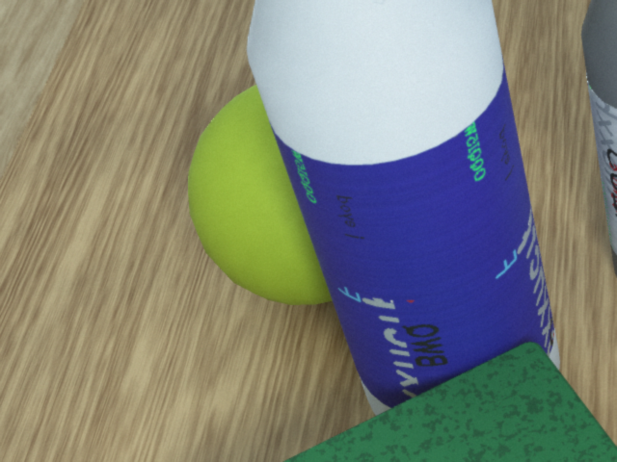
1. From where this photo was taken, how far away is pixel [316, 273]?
roughly 44.6 cm
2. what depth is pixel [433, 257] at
roughly 36.9 cm
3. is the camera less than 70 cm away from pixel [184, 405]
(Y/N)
Y
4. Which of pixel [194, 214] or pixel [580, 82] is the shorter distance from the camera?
pixel [194, 214]
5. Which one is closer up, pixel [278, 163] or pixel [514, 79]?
pixel [278, 163]
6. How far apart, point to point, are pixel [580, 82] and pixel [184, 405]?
roughly 19.8 cm
